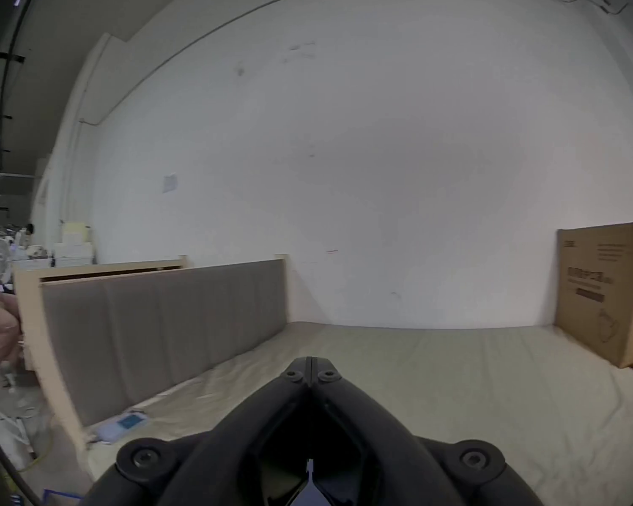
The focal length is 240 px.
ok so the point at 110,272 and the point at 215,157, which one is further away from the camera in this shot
the point at 215,157
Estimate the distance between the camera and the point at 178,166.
167.8 cm
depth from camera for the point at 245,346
90.9 cm
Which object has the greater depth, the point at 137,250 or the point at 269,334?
the point at 137,250
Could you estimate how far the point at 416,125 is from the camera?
108.4 cm
